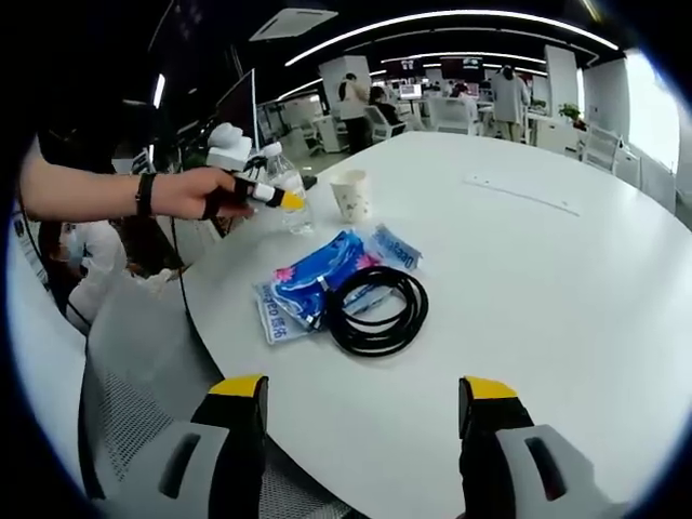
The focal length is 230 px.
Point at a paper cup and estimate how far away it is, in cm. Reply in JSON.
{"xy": [349, 186], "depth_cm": 34.6}
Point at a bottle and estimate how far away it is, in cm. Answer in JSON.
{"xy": [282, 173], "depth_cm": 34.5}
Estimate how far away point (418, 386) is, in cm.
18.3
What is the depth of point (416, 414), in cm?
16.4
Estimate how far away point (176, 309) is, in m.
0.344
